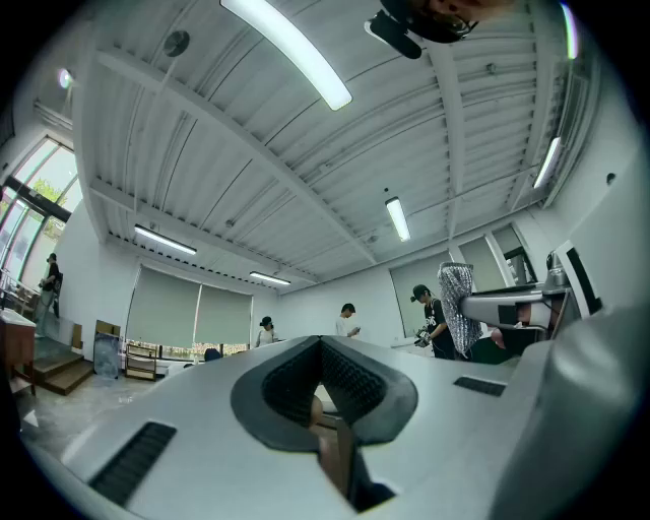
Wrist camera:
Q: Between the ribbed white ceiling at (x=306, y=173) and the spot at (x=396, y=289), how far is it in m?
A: 3.27 meters
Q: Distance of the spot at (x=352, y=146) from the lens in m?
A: 1.39 meters
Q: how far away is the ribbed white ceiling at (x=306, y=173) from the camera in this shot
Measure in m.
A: 1.66 meters
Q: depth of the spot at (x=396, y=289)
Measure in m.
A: 3.52 meters
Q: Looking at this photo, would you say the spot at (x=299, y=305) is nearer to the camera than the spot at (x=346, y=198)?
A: No
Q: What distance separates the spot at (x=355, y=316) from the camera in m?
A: 3.79 meters
